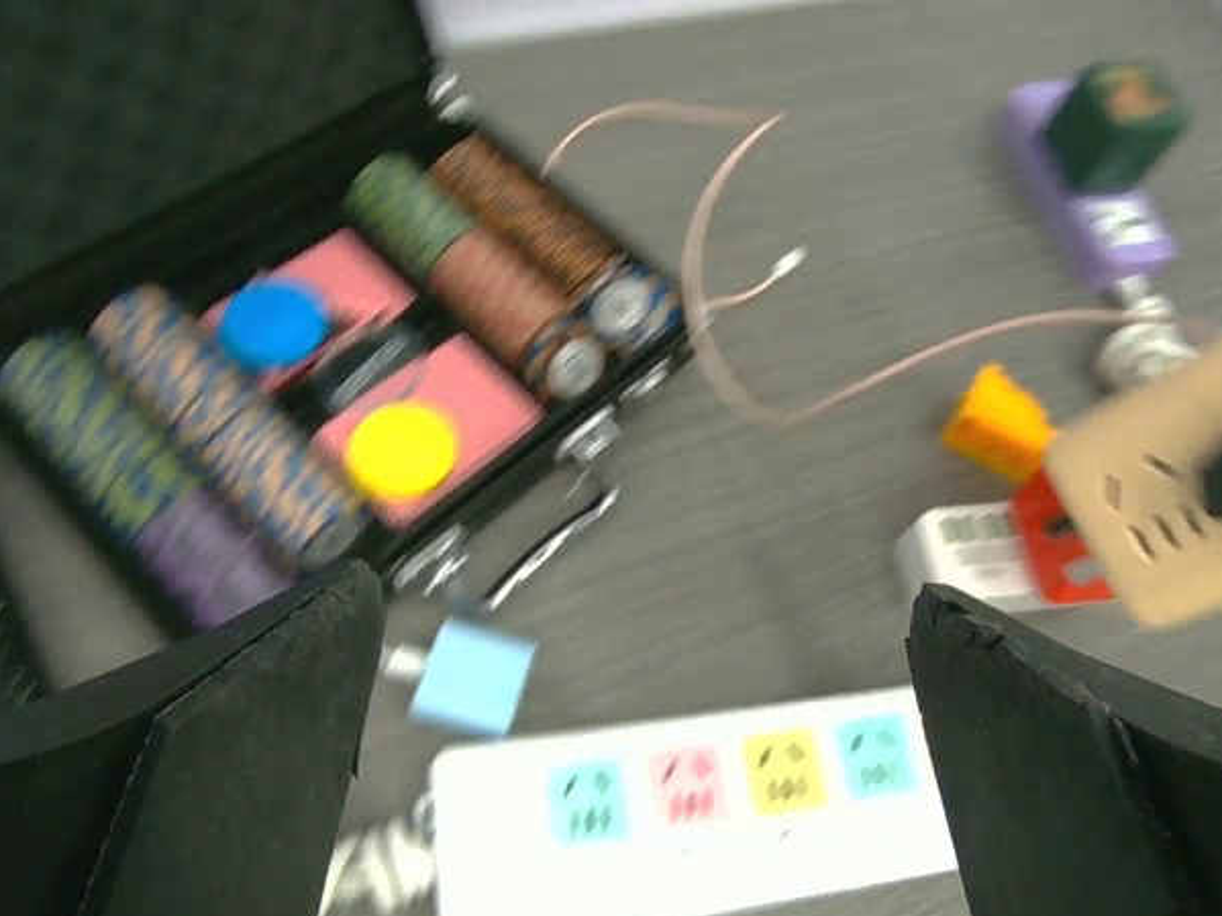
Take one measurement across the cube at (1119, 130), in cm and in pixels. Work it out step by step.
True span: about 6.7 cm
Edge pixels: (1071, 89), (1155, 161)
Span in pixels = sqrt((1155 - 1071)^2 + (161 - 89)^2) = 111 px
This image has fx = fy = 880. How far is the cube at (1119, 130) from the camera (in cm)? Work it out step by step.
Distance from the camera = focal length * true span / span in pixels = 880 * 6.7 / 111 = 53.1 cm
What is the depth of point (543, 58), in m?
0.589
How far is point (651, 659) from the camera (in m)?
0.417
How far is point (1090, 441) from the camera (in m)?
0.228
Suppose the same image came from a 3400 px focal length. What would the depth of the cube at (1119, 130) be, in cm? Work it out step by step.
Distance from the camera = focal length * true span / span in pixels = 3400 * 6.7 / 111 = 205.2 cm
